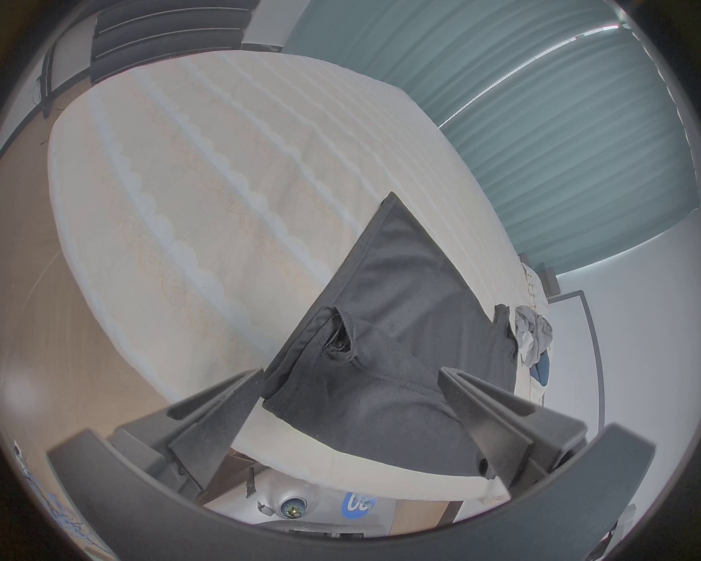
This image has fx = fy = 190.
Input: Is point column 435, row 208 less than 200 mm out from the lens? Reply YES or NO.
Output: NO
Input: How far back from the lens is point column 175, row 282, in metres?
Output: ~0.101 m
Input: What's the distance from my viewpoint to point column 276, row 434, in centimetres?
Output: ~10.7 cm
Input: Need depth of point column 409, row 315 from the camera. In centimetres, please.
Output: ~21.7 cm
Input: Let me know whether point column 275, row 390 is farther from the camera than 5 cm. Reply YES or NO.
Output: YES
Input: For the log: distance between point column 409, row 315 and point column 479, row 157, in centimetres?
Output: ~157.4 cm
